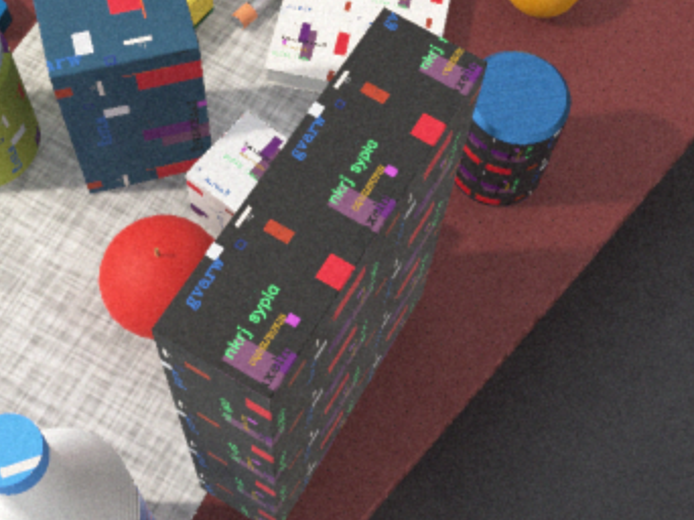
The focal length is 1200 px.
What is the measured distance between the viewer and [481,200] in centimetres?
88.4

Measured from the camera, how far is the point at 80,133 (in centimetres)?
79.8

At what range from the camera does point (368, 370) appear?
0.79m

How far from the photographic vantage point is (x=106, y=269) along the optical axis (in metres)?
0.80

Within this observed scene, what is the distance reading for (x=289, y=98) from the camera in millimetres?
920

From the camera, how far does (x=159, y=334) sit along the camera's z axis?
1.668ft

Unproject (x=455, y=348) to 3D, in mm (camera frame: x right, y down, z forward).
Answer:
(77, 62, 852)

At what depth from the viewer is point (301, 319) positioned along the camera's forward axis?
0.51 m

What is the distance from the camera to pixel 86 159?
83.3 cm

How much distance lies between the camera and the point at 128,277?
78.3 centimetres

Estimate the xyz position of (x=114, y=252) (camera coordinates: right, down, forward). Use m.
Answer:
(-0.150, -0.005, 0.794)
